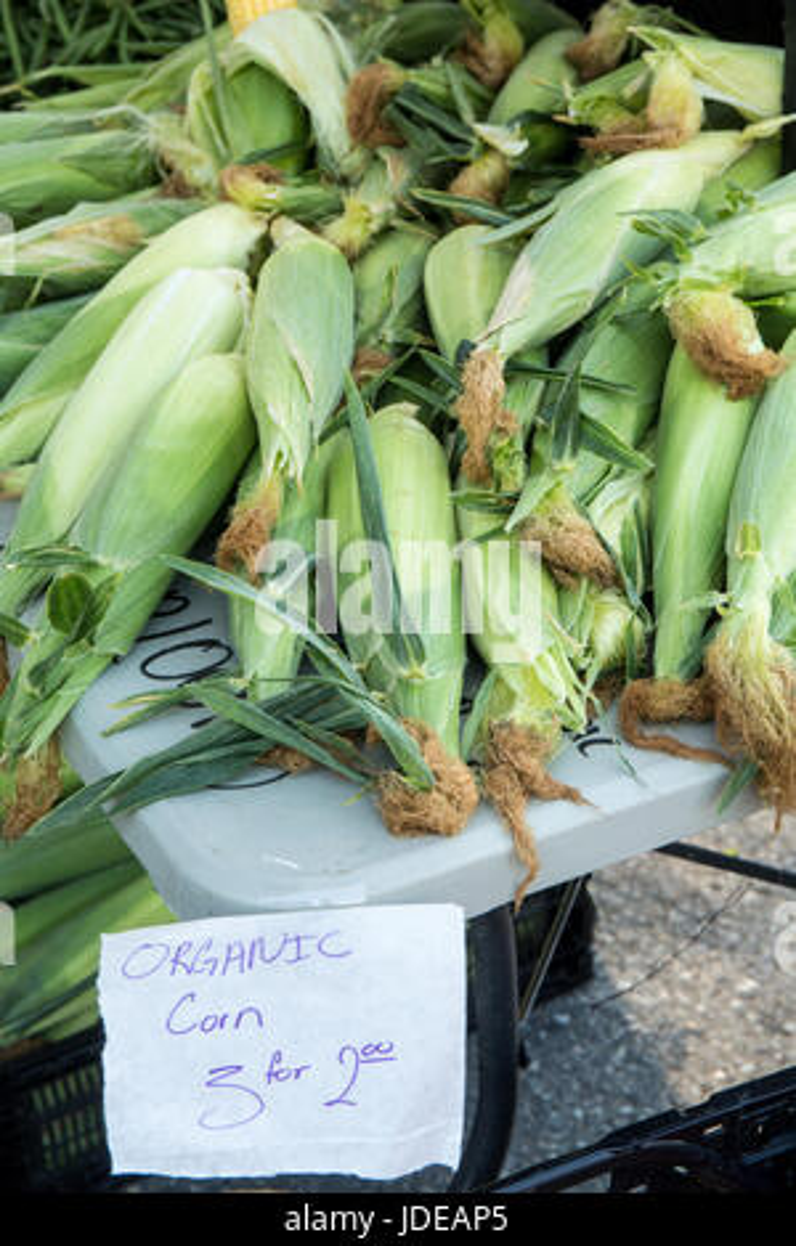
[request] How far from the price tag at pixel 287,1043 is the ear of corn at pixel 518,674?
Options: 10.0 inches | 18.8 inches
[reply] 10.0 inches
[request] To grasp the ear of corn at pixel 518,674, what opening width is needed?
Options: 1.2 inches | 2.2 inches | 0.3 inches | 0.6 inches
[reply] 2.2 inches
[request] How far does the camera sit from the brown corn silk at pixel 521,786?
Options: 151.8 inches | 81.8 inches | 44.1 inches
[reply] 44.1 inches
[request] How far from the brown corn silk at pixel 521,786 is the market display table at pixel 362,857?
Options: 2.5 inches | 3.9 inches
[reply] 3.9 inches
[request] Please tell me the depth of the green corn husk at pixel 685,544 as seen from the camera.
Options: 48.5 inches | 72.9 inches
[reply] 48.5 inches
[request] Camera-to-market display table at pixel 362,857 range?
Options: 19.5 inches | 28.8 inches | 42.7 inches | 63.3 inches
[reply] 42.7 inches
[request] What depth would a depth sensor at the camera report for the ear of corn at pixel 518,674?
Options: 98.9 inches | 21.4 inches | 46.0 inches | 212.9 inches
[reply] 46.0 inches
